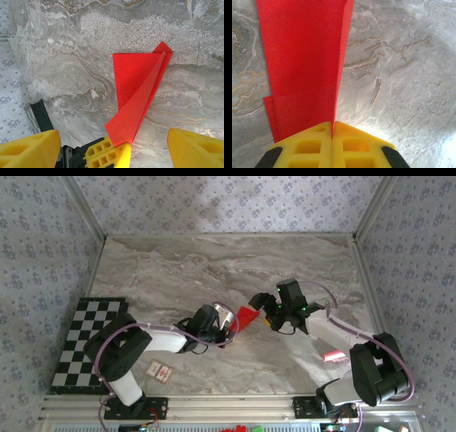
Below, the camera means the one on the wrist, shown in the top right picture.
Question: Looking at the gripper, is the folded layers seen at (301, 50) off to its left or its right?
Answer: left

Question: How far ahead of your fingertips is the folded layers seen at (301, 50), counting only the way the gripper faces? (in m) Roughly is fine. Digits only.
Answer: 0.04

